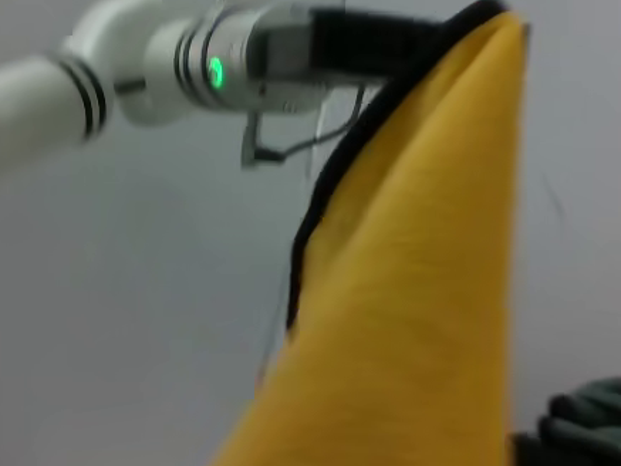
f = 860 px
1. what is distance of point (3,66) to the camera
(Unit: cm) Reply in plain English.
Measured from the camera, point (3,66) is 68.2 cm away.
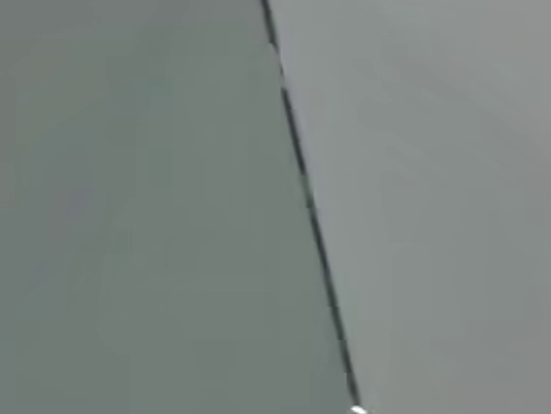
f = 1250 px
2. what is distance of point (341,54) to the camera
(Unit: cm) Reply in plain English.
Measured from the camera, point (341,54) is 91.7 cm away.
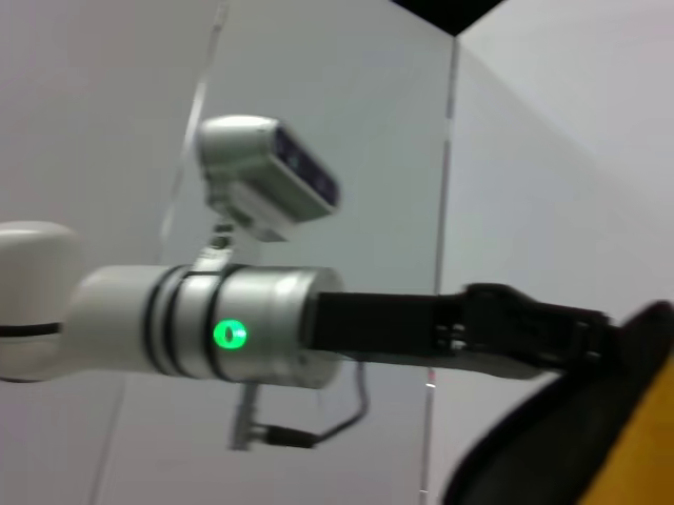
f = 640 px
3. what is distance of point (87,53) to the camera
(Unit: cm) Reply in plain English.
Measured from the camera, point (87,53) is 67.0 cm away.
